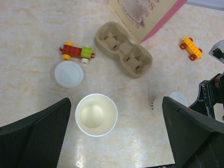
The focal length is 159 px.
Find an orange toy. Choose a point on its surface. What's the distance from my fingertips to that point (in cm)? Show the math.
Where the fingertips would meet: pixel (116, 100), depth ≈ 14.9 cm
Orange toy: pixel (190, 48), depth ≈ 68.0 cm
Ahead = object depth − fingertip depth = 68.0 − 14.9 = 53.1 cm
Right of the fingertips ≈ 32.0 cm
Down from the fingertips ≈ -15.8 cm
Straight-line distance = √(ahead² + right² + down²) = √(53.1² + 32.0² + (-15.8)²) = 64.0 cm
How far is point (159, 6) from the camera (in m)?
0.462
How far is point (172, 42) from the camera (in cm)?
69.6
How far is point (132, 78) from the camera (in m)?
0.602
